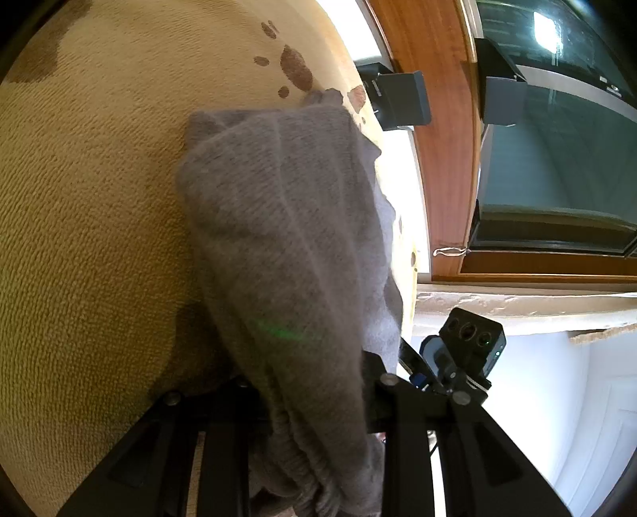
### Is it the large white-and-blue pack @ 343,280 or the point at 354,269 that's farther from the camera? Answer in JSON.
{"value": null}

